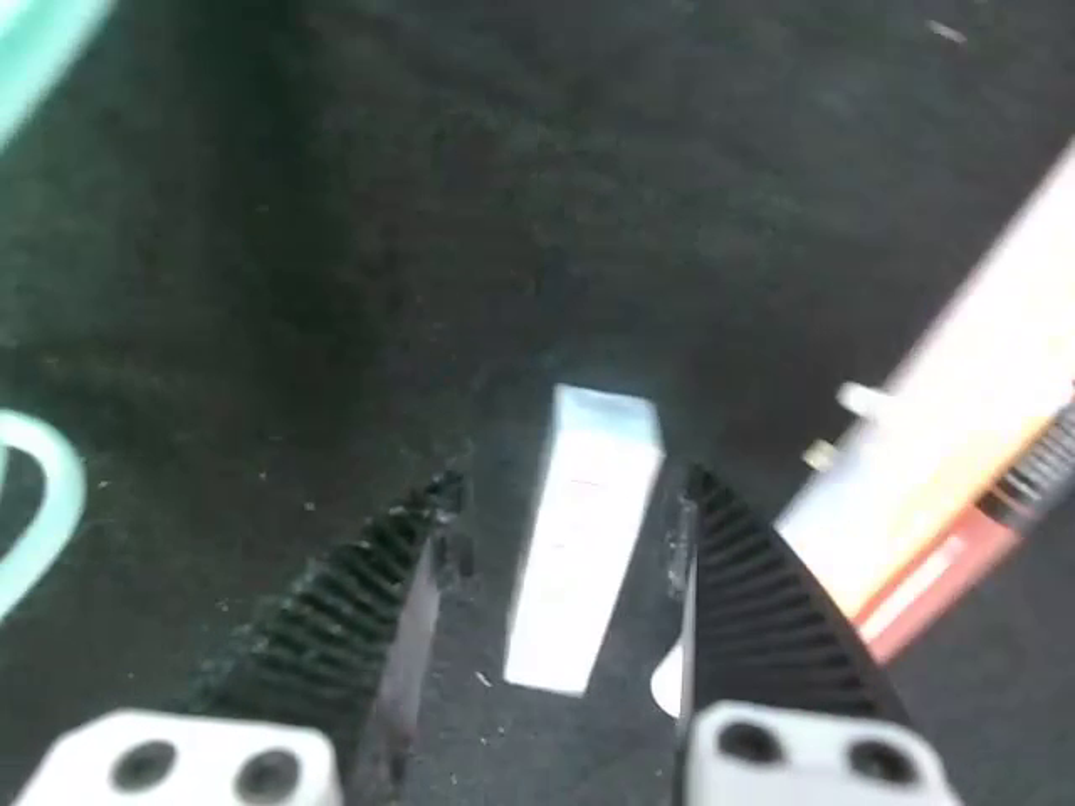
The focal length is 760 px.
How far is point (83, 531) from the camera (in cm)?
16.0
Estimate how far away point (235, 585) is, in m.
0.17
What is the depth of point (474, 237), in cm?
12.3
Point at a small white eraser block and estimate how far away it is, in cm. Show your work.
Location: (583, 544)
Opposite edges: (531, 532), (632, 552)
Span in pixels = sqrt((632 - 531)^2 + (552 - 532)^2) = 103 px
Physical span ≈ 1.9 cm
Depth = focal length * physical span / span in pixels = 760 * 1.9 / 103 = 14.0 cm
